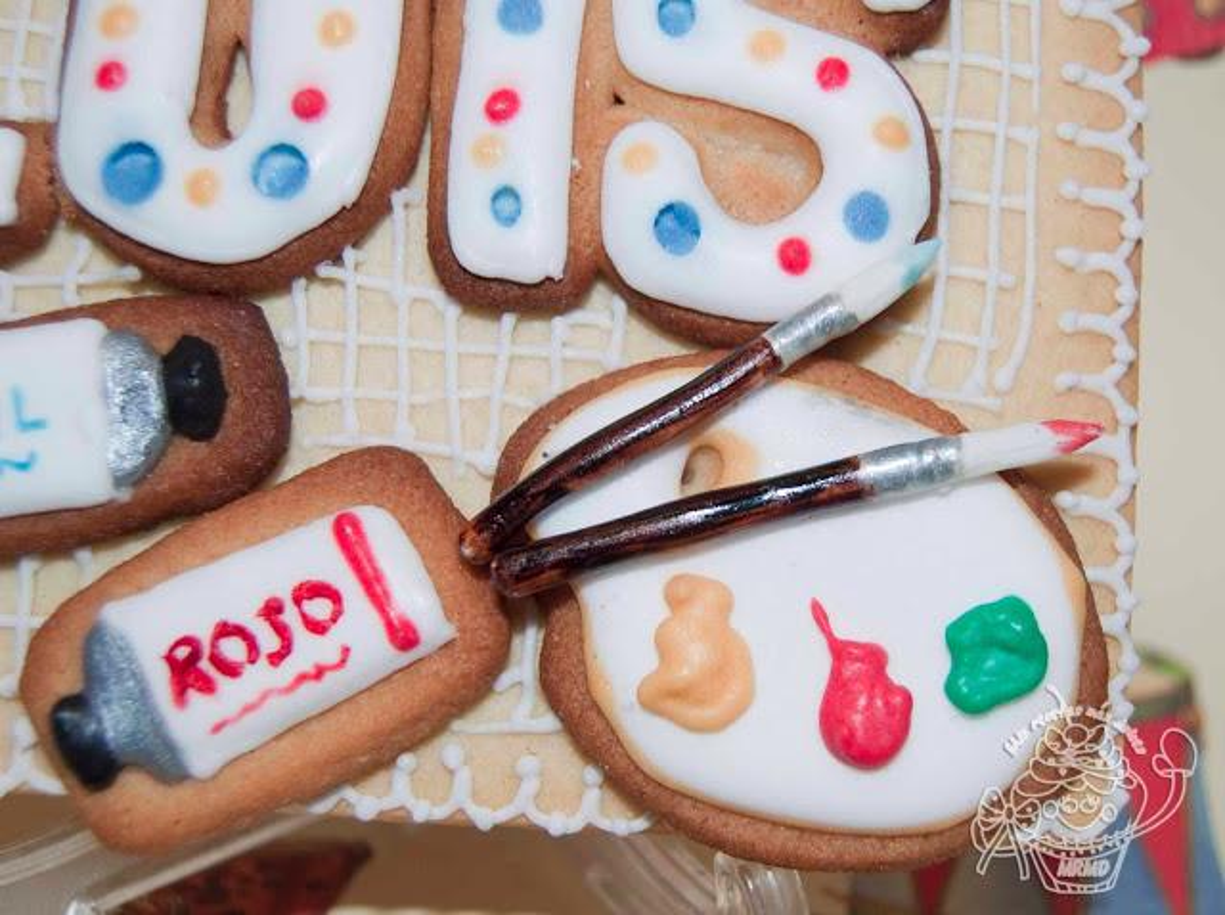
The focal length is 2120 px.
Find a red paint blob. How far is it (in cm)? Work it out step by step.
Position in the image: (862, 701)
Endpoints: (820, 602), (879, 766)
Size in the image = sqrt((879 - 820)^2 + (766 - 602)^2) = 174 px
True size: about 2.3 cm
Depth = focal length * true size / size in the image = 2120 * 2.3 / 174 = 28.0 cm
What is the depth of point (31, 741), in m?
0.293
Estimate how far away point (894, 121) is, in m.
0.293
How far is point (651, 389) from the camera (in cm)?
29.1
